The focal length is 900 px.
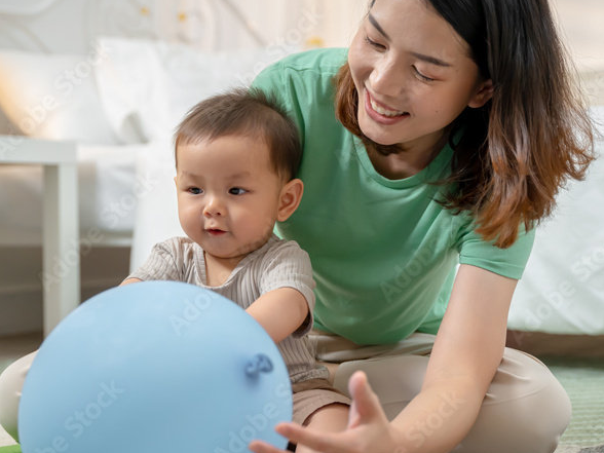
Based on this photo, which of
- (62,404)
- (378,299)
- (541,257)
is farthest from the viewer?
(541,257)

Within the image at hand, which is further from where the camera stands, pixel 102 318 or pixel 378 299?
pixel 378 299

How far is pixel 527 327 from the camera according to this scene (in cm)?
192

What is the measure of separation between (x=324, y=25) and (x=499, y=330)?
2.83 metres

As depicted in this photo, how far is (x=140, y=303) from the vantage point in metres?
0.81

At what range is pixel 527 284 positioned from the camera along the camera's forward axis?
191cm

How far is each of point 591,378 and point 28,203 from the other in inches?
59.7

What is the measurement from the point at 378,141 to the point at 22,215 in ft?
5.42

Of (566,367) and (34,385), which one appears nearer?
(34,385)

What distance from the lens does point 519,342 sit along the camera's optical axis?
7.77 ft

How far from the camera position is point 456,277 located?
1.05 m

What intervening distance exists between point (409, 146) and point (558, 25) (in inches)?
9.5

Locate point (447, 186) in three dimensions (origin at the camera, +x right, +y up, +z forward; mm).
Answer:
(182, 50, 1131)

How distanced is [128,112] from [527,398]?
1.76 metres

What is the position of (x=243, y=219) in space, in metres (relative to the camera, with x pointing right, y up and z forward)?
(-0.07, 0.01, 1.06)

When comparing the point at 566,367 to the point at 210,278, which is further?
the point at 566,367

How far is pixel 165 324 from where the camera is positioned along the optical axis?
0.79m

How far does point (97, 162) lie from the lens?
2.41 metres

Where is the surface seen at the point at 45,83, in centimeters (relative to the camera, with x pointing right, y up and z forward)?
(-73, 41, 262)

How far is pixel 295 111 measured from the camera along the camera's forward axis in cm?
122

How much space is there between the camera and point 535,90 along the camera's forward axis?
104cm

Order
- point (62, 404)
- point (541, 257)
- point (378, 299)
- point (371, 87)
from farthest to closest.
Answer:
point (541, 257), point (378, 299), point (371, 87), point (62, 404)

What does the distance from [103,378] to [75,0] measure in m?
2.48
